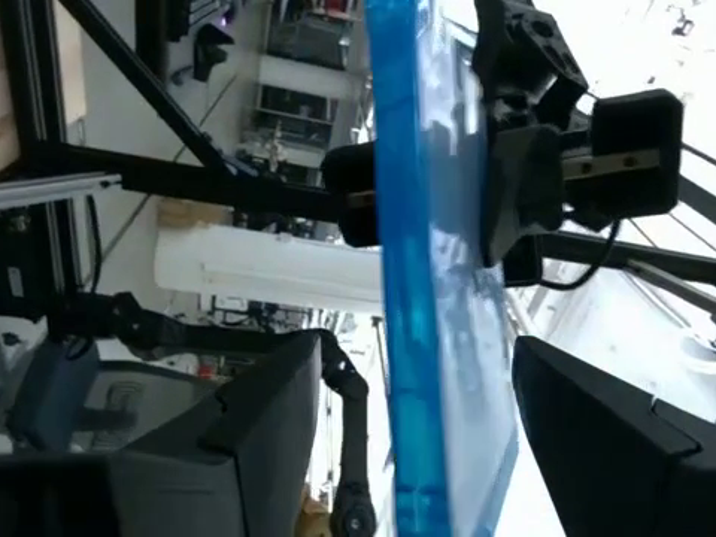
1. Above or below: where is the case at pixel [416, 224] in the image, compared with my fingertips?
Above
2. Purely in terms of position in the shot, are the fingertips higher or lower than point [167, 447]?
Higher
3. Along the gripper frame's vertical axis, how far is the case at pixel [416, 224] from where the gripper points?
2.5 centimetres up
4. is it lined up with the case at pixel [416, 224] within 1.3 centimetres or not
No
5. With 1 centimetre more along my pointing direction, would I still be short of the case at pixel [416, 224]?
Yes
